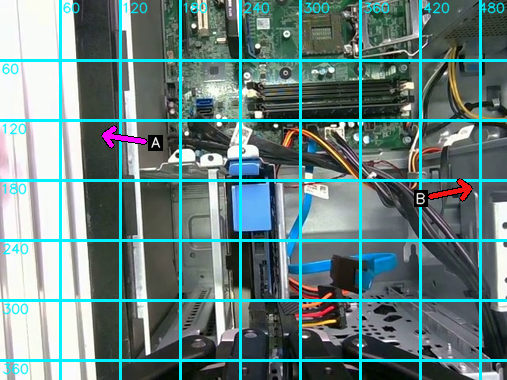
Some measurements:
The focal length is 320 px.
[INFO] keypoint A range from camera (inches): 6.3
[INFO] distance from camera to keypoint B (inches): 9.3
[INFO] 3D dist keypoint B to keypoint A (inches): 10.0
